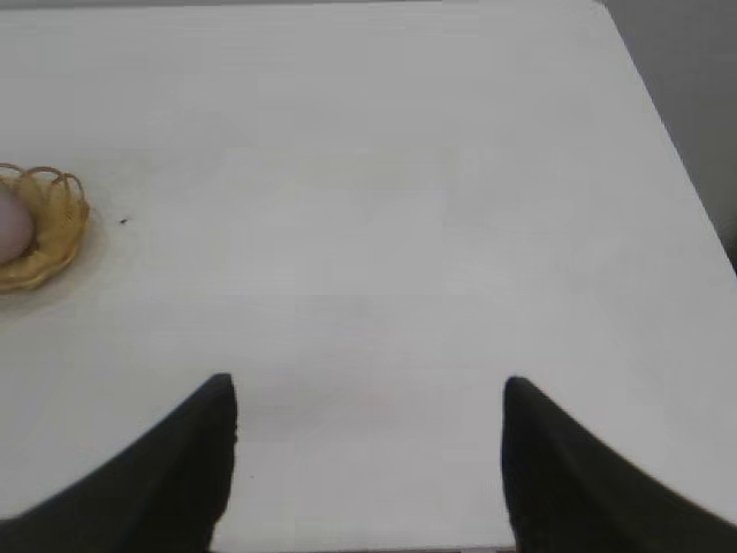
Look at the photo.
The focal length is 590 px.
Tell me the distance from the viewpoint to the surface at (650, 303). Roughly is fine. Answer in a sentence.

In this image, the depth of the surface at (650, 303) is roughly 44 centimeters.

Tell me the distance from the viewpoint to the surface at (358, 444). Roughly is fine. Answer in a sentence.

In this image, the depth of the surface at (358, 444) is roughly 37 centimeters.

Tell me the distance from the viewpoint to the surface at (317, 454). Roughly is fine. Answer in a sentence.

In this image, the depth of the surface at (317, 454) is roughly 37 centimeters.

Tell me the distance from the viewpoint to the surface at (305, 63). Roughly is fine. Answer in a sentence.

In this image, the depth of the surface at (305, 63) is roughly 60 centimeters.

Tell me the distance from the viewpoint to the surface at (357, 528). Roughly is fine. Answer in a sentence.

In this image, the depth of the surface at (357, 528) is roughly 34 centimeters.

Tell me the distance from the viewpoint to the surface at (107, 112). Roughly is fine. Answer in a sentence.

In this image, the depth of the surface at (107, 112) is roughly 56 centimeters.

